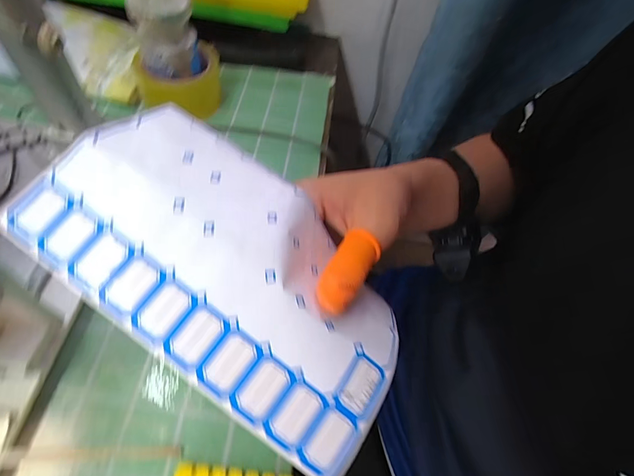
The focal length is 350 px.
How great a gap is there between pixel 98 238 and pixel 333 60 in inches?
17.83

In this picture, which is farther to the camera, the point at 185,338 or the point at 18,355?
the point at 18,355

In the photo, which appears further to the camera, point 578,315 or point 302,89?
point 302,89

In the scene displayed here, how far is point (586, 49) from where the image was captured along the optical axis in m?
0.486

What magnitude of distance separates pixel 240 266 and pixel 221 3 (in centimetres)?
42.8

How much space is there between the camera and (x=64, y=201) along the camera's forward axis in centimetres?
16.3

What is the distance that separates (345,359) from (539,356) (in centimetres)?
21.1

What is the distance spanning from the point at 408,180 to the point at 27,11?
0.965 ft

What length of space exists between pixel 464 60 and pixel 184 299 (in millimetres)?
449

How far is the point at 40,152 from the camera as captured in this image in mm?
320

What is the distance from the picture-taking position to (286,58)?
486 millimetres

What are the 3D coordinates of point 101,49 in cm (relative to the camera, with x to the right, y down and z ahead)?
(-28.6, -24.9, 44.7)

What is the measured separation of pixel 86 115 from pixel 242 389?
0.303 m

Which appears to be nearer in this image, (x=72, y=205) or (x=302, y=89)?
(x=72, y=205)

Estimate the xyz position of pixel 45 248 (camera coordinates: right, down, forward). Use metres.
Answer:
(-0.129, 0.005, 0.157)

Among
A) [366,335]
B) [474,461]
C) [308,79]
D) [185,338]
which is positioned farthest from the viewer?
[308,79]

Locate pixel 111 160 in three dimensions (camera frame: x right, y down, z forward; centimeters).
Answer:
(-10.5, -3.9, 17.1)

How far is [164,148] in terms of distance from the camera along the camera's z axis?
0.611ft

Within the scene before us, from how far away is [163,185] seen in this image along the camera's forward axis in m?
0.173

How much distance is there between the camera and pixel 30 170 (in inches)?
12.31

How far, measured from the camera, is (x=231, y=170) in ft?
0.646

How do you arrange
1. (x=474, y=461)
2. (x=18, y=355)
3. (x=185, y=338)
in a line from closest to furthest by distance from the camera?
(x=185, y=338), (x=18, y=355), (x=474, y=461)

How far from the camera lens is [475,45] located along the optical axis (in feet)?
1.418
